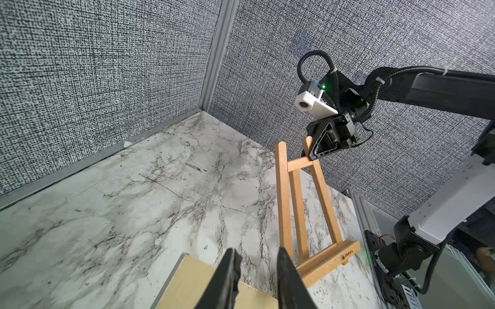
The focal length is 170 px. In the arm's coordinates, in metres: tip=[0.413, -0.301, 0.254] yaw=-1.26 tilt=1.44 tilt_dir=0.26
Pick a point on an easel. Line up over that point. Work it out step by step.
Easel: at (313, 267)
Going straight down, the gripper lands: below the image
Error right in the image ~ 0.185 m
Error up in the image ~ 0.094 m
Image right, in the arm's axes = (cos(yaw), sin(yaw)) = (cos(-1.26), sin(-1.26)) = (0.306, -0.952)
Image up, in the arm's axes = (-sin(yaw), cos(yaw)) = (0.952, 0.306)
Move = error right * image right + error up * image up = 0.185 * (0.306, -0.952) + 0.094 * (0.952, 0.306) = (0.146, -0.147) m
New position = tip + move = (0.413, -0.301) + (0.146, -0.147) = (0.559, -0.448) m
Distance to move = sqrt(0.146**2 + (-0.147)**2) = 0.207 m
Lined up before moving (within 0.02 m)? 0.207 >= 0.02, so no
